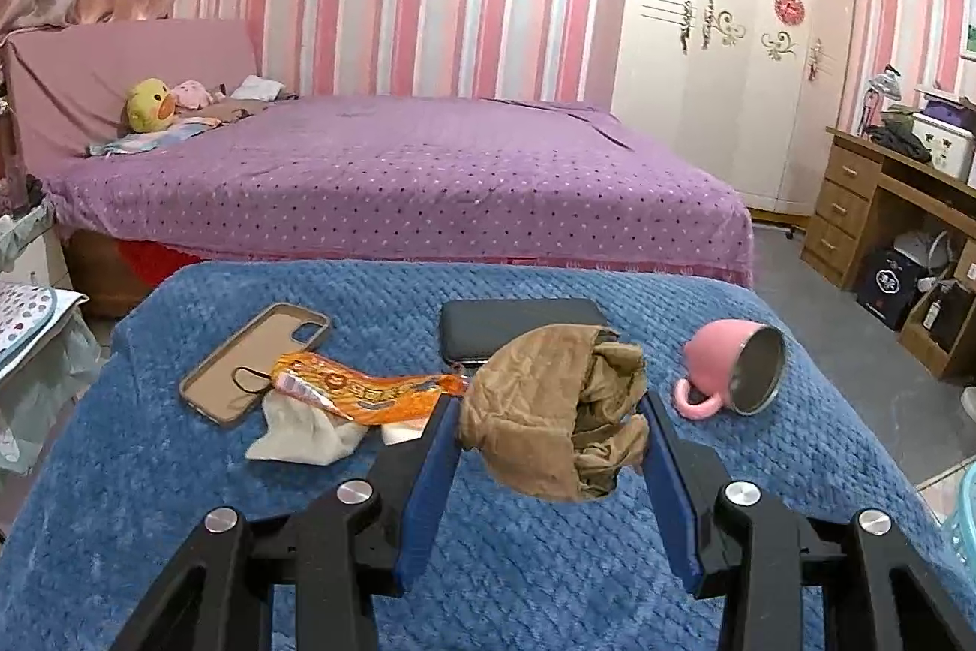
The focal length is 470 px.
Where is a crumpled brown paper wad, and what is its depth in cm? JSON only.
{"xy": [559, 410], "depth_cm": 10.7}
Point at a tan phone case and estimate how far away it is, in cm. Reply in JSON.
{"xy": [254, 361], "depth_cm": 33.5}
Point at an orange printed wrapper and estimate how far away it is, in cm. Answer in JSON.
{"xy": [355, 388], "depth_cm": 32.9}
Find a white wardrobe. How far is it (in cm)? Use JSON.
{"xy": [727, 38], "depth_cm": 214.8}
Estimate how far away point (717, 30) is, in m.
2.118
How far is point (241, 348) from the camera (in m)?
0.346
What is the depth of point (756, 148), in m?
2.468
